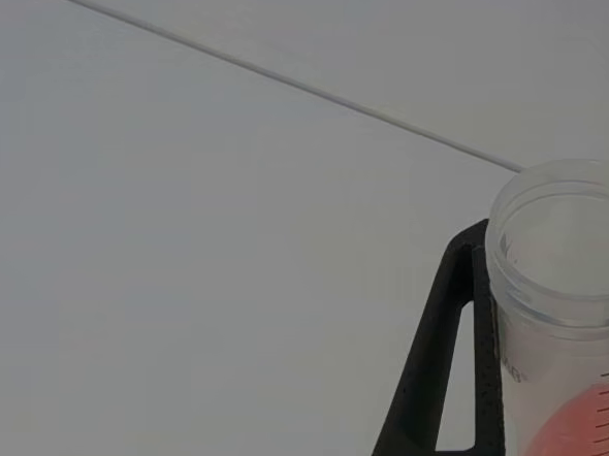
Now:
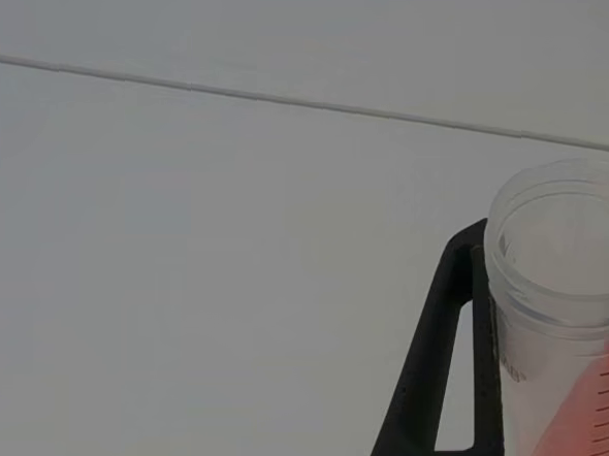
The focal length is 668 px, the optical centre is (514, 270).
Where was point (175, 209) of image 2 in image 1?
[185, 176]
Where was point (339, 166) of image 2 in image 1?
[350, 167]
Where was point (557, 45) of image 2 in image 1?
[567, 97]
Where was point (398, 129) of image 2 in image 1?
[412, 144]
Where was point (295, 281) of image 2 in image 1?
[291, 269]
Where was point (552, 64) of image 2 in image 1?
[560, 114]
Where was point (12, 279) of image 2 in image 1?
[5, 211]
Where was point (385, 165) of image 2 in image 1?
[394, 175]
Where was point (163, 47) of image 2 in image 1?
[199, 13]
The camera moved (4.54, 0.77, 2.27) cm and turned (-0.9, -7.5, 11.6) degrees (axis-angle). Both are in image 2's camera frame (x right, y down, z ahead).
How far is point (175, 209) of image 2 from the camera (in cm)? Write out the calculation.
Same point in image 1: (185, 176)
Lens distortion: small
With the camera's turn undone = (185, 176) rotated by (0.9, 7.5, -11.6) degrees = (274, 227)
Disparity in x = 274 − 175 = 99 px
Pixels from centre = 274 − 514 = -240 px
Depth = (focal length × move right − pixels from centre × move ahead) / disparity = (668 × 4.54 − (-240) × 2.27) / 99 = (3032.72 − (-544.8)) / 99 = 3577.52 / 99 = 36.1 cm
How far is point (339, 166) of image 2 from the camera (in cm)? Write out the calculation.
Same point in image 1: (350, 167)
Lens distortion: small
With the camera's turn undone = (350, 167) rotated by (0.9, 7.5, -11.6) degrees = (422, 185)
Disparity in x = 422 − 339 = 83 px
Pixels from centre = 422 − 514 = -92 px
Depth = (focal length × move right − pixels from centre × move ahead) / disparity = (668 × 4.54 − (-92) × 2.27) / 83 = (3032.72 − (-208.84)) / 83 = 3241.56 / 83 = 39.1 cm
